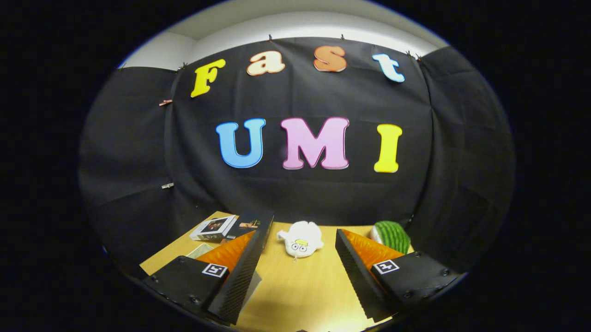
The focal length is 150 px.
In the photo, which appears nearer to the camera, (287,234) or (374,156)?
(287,234)

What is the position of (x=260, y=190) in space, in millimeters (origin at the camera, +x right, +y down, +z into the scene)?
(-236, 128, 898)

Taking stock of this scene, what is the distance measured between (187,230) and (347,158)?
1313 mm

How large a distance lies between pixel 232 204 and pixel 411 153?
1213 millimetres

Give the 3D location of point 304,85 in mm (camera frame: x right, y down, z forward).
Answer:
(26, -553, 710)

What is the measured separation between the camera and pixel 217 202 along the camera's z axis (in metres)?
0.956

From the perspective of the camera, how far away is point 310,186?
0.857 m

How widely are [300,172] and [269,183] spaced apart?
0.202 m

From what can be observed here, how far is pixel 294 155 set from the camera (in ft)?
2.690

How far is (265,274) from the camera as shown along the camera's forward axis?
1.435 ft

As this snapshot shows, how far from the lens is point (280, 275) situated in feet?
1.418

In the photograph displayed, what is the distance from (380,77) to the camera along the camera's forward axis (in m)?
0.642

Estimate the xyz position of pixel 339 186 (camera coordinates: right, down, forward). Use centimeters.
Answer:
(22.9, 9.5, 83.9)

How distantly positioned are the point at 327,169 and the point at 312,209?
0.290m

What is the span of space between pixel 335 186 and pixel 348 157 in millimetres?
205

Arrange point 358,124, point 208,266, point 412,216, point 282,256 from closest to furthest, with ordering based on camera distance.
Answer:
point 208,266 < point 282,256 < point 358,124 < point 412,216

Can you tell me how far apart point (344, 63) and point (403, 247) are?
3.590ft

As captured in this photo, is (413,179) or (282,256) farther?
(413,179)

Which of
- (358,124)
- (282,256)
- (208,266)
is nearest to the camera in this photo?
(208,266)

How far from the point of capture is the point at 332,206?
2.865ft

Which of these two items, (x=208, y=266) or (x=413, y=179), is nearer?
(x=208, y=266)

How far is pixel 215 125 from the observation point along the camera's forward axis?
0.822 m

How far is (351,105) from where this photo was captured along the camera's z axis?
0.718 metres
